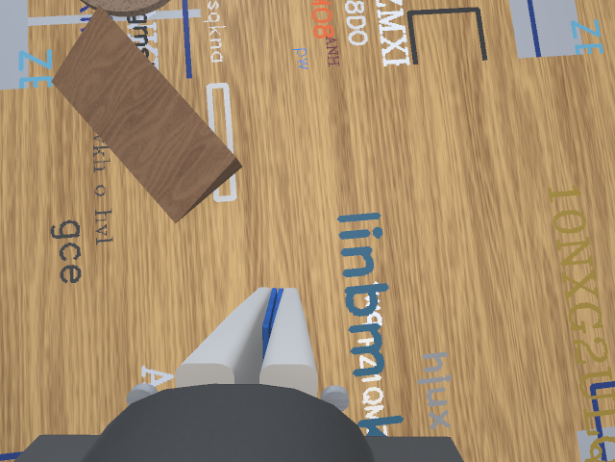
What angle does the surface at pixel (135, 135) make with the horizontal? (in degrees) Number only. 17
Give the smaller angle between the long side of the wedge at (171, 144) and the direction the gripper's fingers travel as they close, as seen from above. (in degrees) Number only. 47
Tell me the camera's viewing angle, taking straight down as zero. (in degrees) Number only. 5
